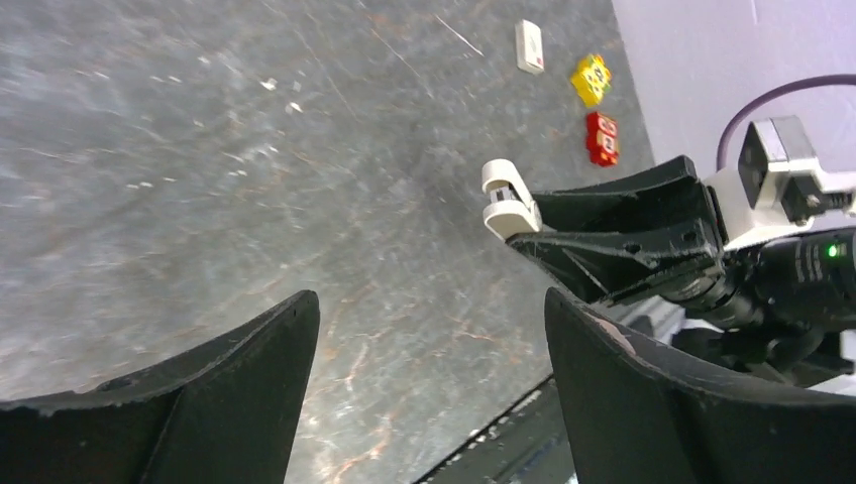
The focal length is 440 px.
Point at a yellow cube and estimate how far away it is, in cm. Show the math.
Location: (593, 76)
Edges: (581, 62), (602, 96)
Size in pixels = √((602 − 581)² + (96 − 62)²) = 40 px
Real size ≈ 5.5 cm
Distance from the camera = focal length × real size ÷ size in pixels = 440 × 5.5 ÷ 40 = 60.5 cm
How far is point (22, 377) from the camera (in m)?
0.235
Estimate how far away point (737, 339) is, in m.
0.346
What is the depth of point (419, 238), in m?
0.407
